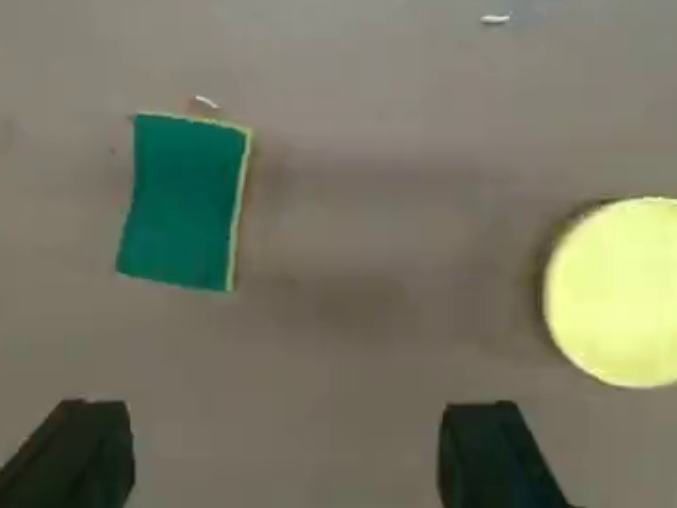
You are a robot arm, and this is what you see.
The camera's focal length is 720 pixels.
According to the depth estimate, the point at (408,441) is 51cm from the camera.
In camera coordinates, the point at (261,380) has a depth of 49cm.
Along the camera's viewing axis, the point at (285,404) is 50cm out.
